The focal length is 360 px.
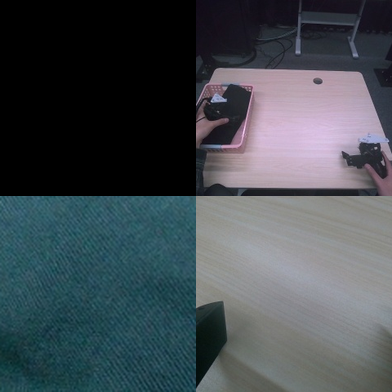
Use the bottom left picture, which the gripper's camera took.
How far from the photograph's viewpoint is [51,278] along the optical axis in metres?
0.062

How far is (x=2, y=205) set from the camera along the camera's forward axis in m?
0.067

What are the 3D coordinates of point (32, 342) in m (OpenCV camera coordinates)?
(-0.011, 0.008, 0.064)

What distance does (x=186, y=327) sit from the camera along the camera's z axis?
56mm

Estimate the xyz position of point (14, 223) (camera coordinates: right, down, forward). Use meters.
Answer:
(-0.015, -0.013, 0.065)

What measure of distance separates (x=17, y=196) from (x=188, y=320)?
0.122ft

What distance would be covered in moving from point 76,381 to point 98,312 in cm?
1.2

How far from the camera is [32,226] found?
0.064 metres

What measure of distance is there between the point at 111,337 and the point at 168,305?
10 millimetres

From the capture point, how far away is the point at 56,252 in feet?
0.203

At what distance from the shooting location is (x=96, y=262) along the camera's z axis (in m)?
0.060

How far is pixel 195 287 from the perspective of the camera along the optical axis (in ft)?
0.185

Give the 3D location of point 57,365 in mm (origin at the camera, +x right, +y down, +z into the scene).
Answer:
(-7, 12, 62)

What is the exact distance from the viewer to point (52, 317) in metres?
0.062

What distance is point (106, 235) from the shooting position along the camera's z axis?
0.060 m

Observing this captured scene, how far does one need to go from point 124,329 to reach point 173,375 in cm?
1.0

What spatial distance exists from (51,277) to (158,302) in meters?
0.019
